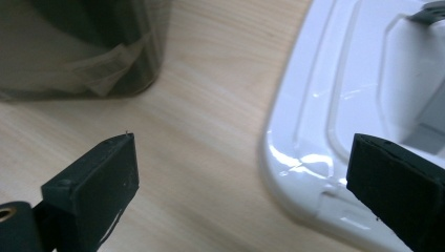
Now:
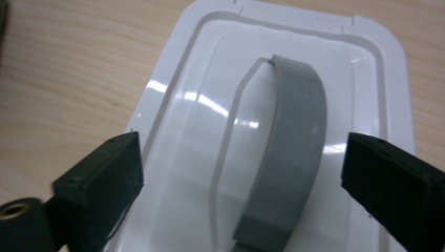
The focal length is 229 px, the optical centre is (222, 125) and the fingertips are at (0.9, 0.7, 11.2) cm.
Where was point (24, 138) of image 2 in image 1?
[198, 48]
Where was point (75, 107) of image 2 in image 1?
[237, 33]
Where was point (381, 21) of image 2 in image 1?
out of view
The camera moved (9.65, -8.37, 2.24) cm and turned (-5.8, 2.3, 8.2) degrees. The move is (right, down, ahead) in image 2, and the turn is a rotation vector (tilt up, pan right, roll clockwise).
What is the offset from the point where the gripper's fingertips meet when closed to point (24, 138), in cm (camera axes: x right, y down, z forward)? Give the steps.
Same point in image 1: (198, 48)
Lens distortion: small
Corrected for the turn = (198, 48) rotated by (5.8, -2.3, -8.2) degrees = (175, 26)
Parallax in x = 175 - 24 = 151 px
Pixels from centre = 175 - 222 = -47 px
Depth = (focal length × move right - pixels from centre × move ahead) / parallax = (229 × 9.65 - (-47) × 2.24) / 151 = (2209.85 - (-105.28)) / 151 = 2315.13 / 151 = 15.3 cm
Right of the camera = (x - centre x) × depth / focal length = (24 - 222) × 15.3 / 229 = -13.2 cm
Down from the camera = (y - centre y) × depth / focal length = (138 - 125) × 15.3 / 229 = 0.9 cm
From the fingertips = (right, down, depth) - fingertips = (-13.2, 0.9, 15.3) - (0.9, 0.7, 11.2) = (-14.1, 0.2, 4.1) cm
Between the fingers? no
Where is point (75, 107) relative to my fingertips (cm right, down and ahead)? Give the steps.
Same point in image 1: (237, 33)
Lens distortion: small
Corrected for the turn = (237, 33) rotated by (5.8, -2.3, -8.2) degrees = (213, 4)
Parallax in x = 213 - 75 = 138 px
Pixels from centre = 213 - 222 = -9 px
Depth = (focal length × move right - pixels from centre × move ahead) / parallax = (229 × 9.65 - (-9) × 2.24) / 138 = (2209.85 - (-20.16)) / 138 = 2230.01 / 138 = 16.2 cm
Right of the camera = (x - centre x) × depth / focal length = (75 - 222) × 16.2 / 229 = -10.4 cm
Down from the camera = (y - centre y) × depth / focal length = (107 - 125) × 16.2 / 229 = -1.3 cm
From the fingertips = (right, down, depth) - fingertips = (-10.4, -1.3, 16.2) - (0.9, 0.7, 11.2) = (-11.3, -2.0, 5.0) cm
Between the fingers? no
